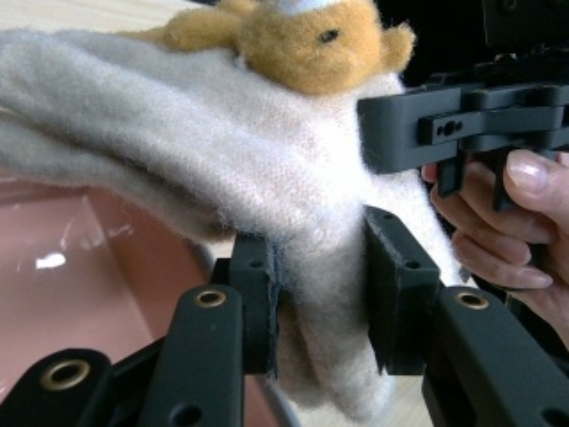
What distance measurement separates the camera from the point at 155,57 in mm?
121

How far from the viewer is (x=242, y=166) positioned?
3.28 inches

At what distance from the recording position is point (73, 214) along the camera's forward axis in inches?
10.65

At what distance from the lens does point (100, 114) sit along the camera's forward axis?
11.1 cm

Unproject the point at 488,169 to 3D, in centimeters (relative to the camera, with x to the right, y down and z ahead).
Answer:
(9.5, -2.0, 18.1)

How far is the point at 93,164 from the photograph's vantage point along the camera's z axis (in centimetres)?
10.2

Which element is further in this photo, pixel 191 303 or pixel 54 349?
pixel 54 349

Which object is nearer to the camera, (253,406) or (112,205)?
(253,406)

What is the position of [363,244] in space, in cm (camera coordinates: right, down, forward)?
(1.9, 0.7, 9.0)

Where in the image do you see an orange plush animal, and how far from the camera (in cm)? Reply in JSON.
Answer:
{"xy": [297, 31], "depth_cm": 11.5}

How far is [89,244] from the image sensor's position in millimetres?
268

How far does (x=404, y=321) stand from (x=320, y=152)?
0.059 metres

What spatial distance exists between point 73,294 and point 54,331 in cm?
2.5

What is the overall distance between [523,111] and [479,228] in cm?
7.9

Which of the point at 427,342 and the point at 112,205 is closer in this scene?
the point at 427,342

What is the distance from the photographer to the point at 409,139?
12.5cm

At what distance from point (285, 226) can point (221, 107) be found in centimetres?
5.2

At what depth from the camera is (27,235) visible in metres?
0.244
